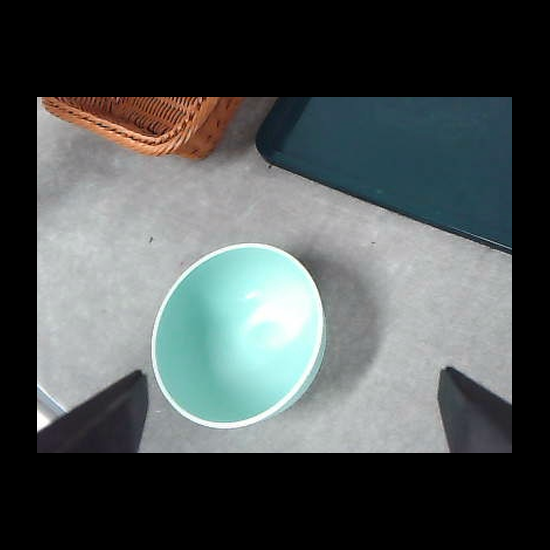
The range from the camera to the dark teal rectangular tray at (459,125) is 0.392 metres.
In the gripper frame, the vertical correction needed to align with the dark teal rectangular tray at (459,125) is 0.023 metres up.
